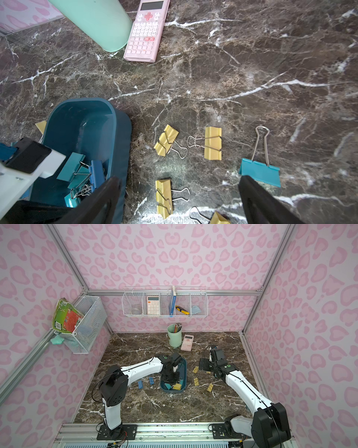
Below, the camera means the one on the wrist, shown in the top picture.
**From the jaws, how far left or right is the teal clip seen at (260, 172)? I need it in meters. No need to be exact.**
Maybe 0.12 meters right.

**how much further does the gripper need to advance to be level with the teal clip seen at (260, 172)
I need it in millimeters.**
69 millimeters forward.

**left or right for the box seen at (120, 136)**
Going by the photo, left.

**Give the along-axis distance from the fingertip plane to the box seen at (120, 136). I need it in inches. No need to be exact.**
About 4 inches.

